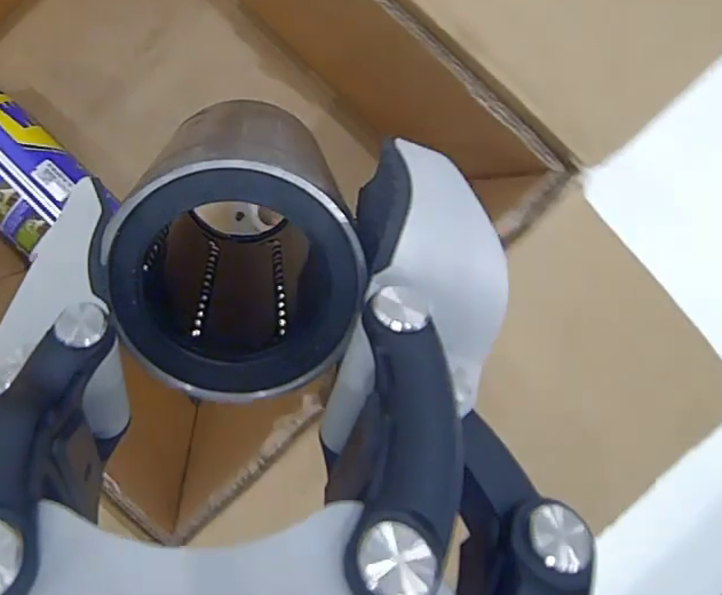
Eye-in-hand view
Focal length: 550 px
How much is the distance from the spot at pixel x=125, y=116 to the spray can at x=1, y=158 (centimeters)? Return JSON.
Answer:
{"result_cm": 9.3}
the depth at the spray can at x=1, y=158 (centimeters)? Return JSON.
Answer:
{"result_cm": 26.9}
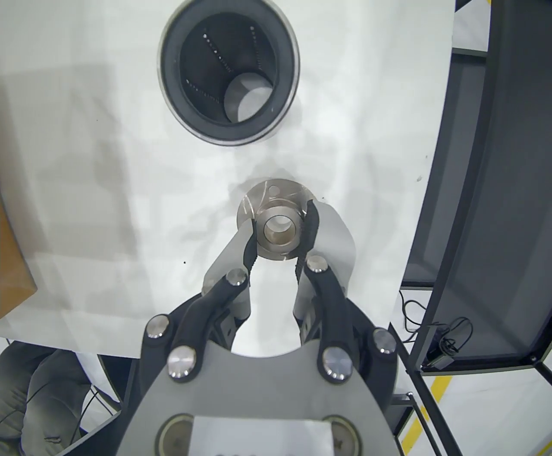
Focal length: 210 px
How much is the distance from the spot at pixel x=413, y=294 to the metal flanged bushing at x=268, y=195 (centimeters)? Return JSON.
Answer:
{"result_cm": 97.8}
the depth at the metal flanged bushing at x=268, y=195 (centimeters)? Return JSON.
Answer:
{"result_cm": 12.1}
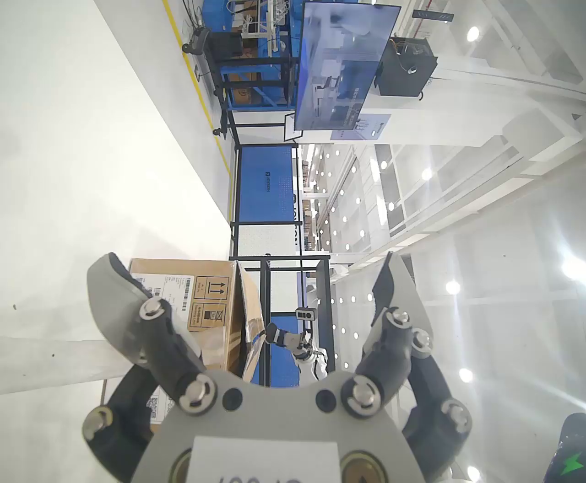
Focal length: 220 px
How much is the distance from the spot at pixel x=248, y=169 to the box at x=192, y=297 (centimeters)? Return JSON.
Answer:
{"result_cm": 380.2}
the depth at the box at x=192, y=297 (centimeters)? Return JSON.
Answer:
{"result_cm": 28.8}
